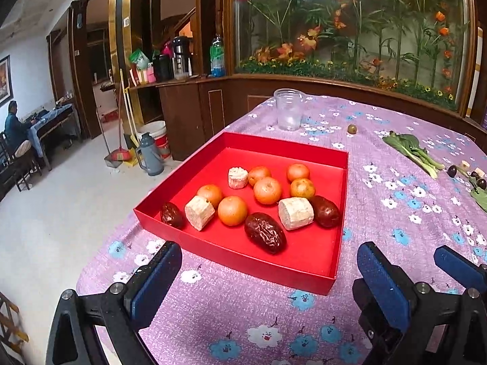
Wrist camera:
### Need depth of the red tray from the camera. (Unit: cm) Reply in plain English.
It's 20.0 cm away.

### Planning a pinch grasp: is the pale chunk at 296,212 narrower than the 6 cm finger gap? Write 1 for yes and 0 for no.
1

### what is distance of the pale chunk at 296,212 to the camera
(Unit: cm) Reply in plain English.
22.5 cm, roughly.

